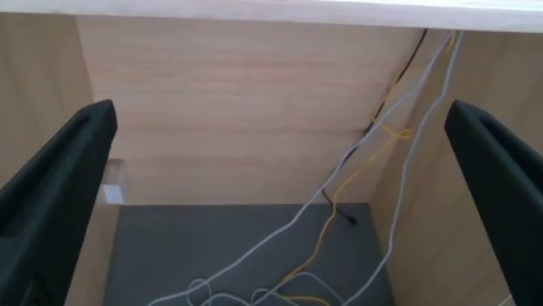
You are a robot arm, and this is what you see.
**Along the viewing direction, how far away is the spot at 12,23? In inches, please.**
21.1 inches

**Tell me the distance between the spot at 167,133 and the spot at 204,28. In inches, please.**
12.4 inches

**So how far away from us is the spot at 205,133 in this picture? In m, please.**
1.057 metres

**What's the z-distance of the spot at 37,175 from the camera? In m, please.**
0.095 metres

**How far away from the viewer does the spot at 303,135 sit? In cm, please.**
109.6 centimetres

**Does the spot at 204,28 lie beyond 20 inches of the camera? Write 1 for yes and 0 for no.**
1

